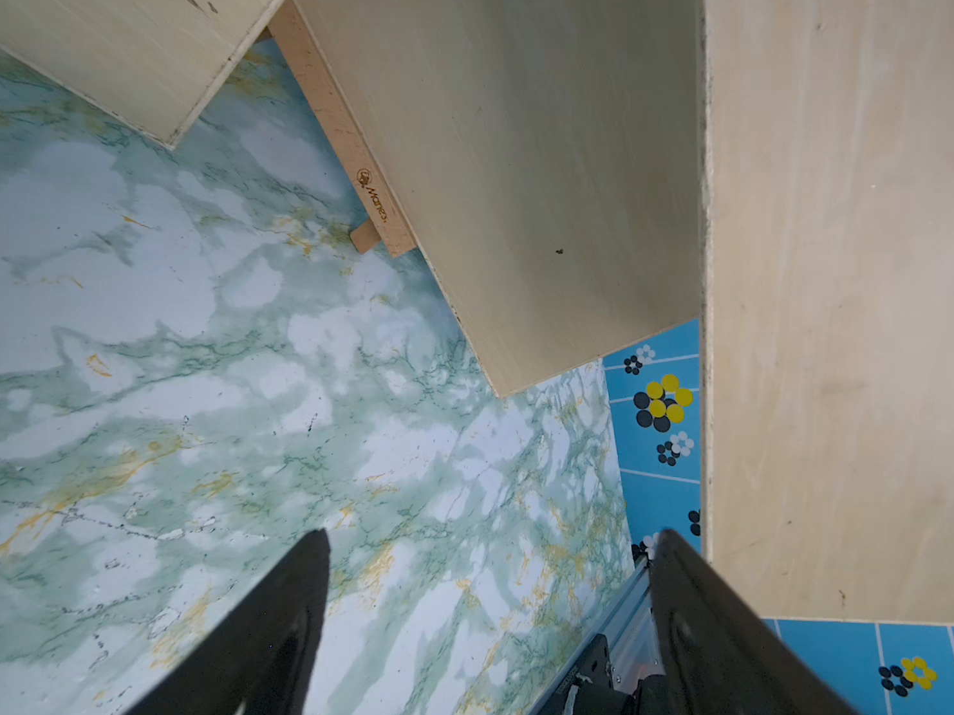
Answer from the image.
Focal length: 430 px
what's the side-to-side gap from the fingers to the plywood board at column 893, row 317 -> Around 5.5 inches right.
Does the TCP fall short of the plywood board at column 893, row 317 after 6 inches along its heading? True or false? -> false
wrist cam: the plywood board at column 893, row 317 above or below the jaws' center line, how far -> The plywood board at column 893, row 317 is 0.7 inches up.
